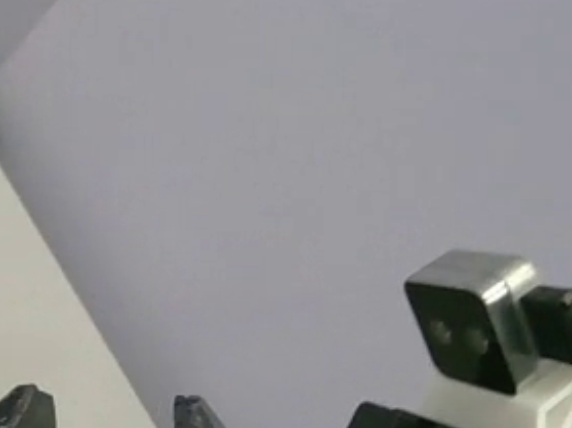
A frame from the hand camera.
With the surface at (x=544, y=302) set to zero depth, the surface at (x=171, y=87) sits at 60.2 cm.
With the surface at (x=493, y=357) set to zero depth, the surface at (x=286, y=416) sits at 55.2 cm.
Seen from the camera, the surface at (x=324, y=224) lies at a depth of 82.9 cm.
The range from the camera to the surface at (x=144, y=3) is 90.7 cm.
